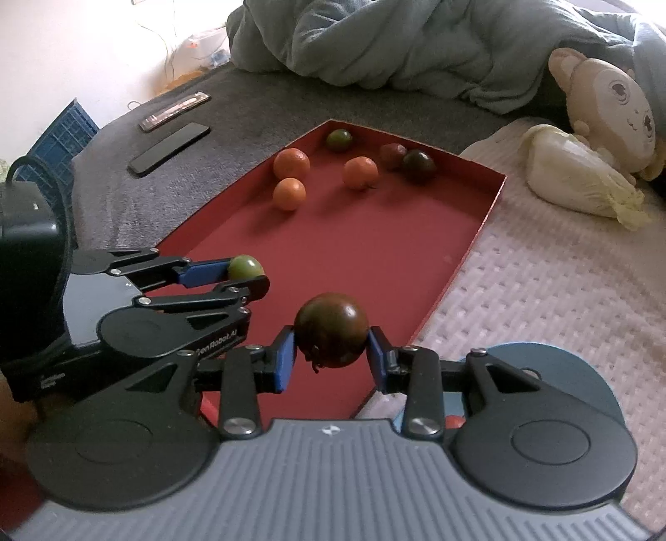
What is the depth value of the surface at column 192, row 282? 21.5 cm.
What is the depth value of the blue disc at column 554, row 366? 17.9 cm.
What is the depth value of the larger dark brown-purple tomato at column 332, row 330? 12.9 cm.
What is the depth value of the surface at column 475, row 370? 7.9 cm.
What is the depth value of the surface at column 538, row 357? 18.4 cm.
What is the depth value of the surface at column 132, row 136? 52.5 cm.
